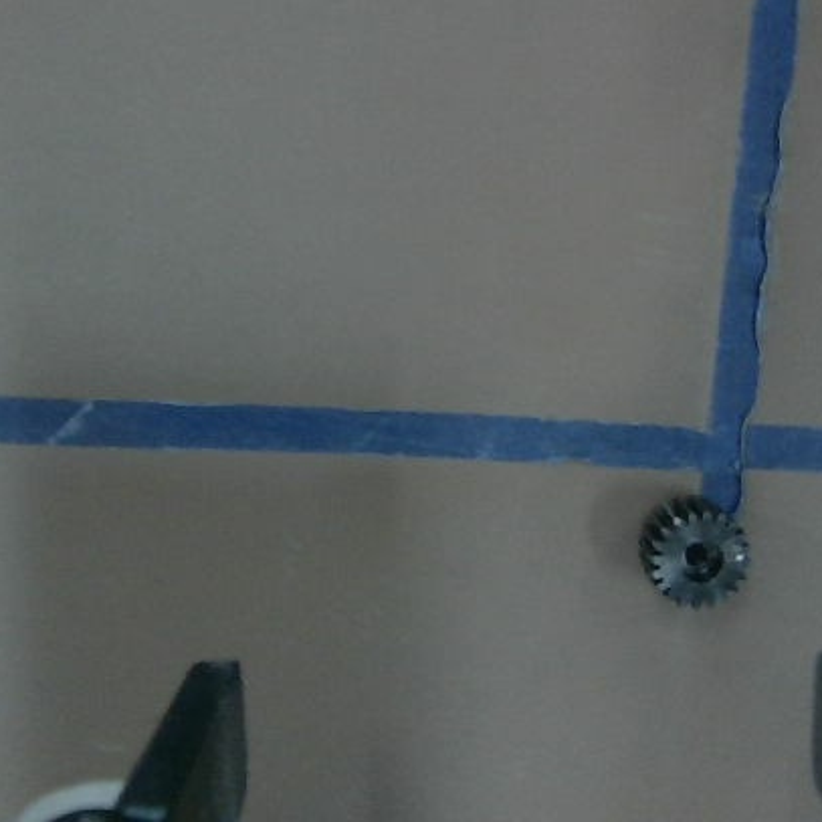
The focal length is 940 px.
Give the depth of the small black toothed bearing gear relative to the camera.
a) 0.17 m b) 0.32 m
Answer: a)
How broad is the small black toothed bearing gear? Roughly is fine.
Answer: 0.02 m.
